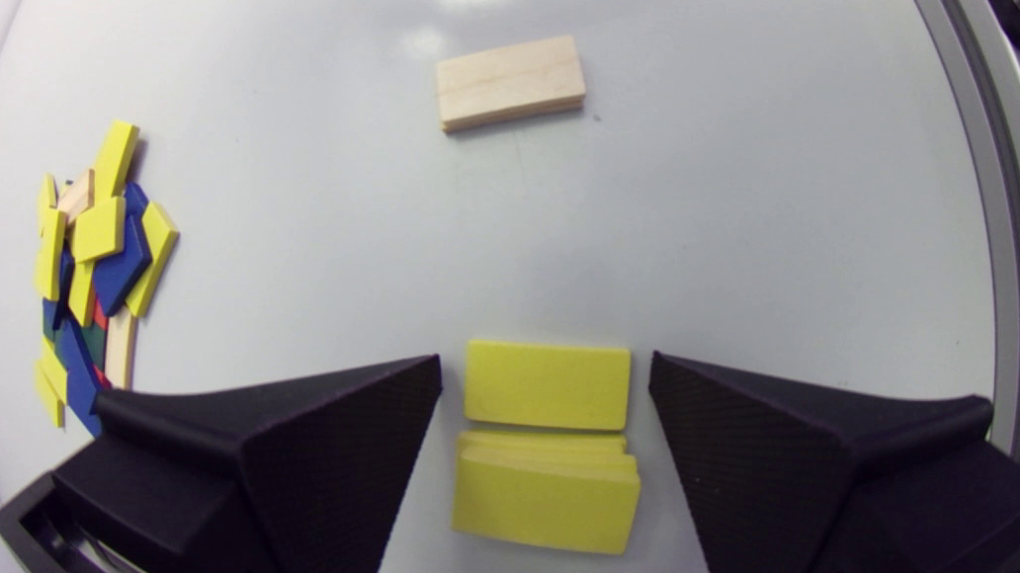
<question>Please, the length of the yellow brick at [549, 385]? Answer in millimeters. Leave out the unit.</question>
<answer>44</answer>
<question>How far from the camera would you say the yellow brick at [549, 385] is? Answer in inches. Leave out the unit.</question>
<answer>4.6</answer>
